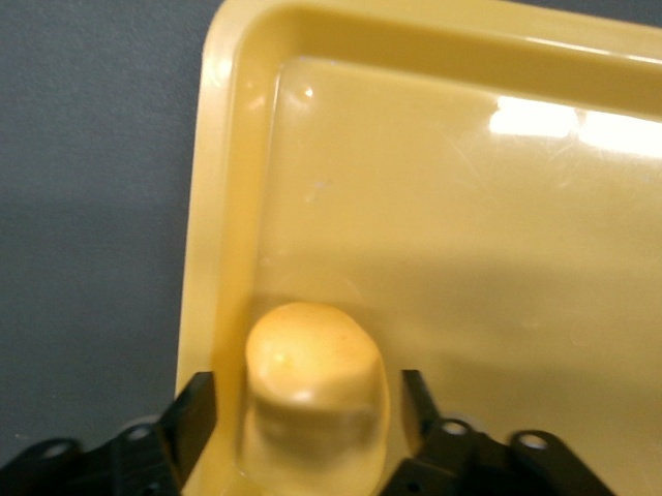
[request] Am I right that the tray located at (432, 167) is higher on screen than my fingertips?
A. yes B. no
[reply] A.
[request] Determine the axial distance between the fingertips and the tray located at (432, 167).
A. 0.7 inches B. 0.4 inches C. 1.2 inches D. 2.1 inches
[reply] C.
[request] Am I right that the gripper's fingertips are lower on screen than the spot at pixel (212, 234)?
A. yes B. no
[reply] A.
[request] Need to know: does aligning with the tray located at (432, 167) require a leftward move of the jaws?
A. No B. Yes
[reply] A.
